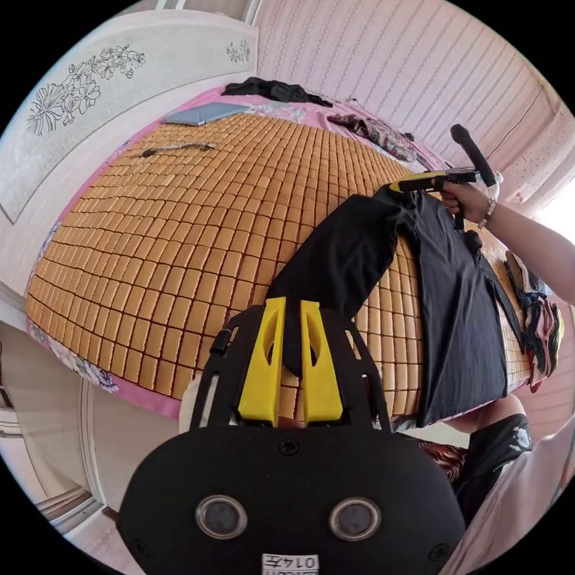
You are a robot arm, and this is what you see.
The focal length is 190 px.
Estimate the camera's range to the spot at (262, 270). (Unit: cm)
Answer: 26.9 cm
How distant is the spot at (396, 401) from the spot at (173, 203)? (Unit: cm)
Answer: 50.5 cm
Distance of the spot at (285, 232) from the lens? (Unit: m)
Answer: 0.308 m
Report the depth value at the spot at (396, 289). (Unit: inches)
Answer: 11.9 in
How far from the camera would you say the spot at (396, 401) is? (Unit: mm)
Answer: 218 mm
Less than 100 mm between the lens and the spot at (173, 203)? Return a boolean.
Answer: false
